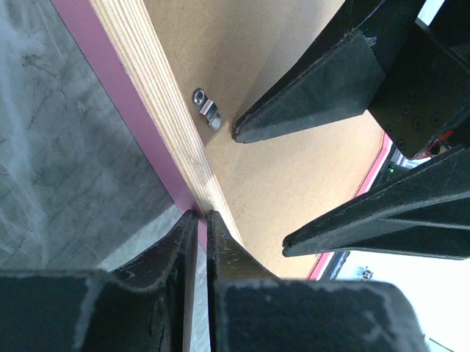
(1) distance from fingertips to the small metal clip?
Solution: 50 mm
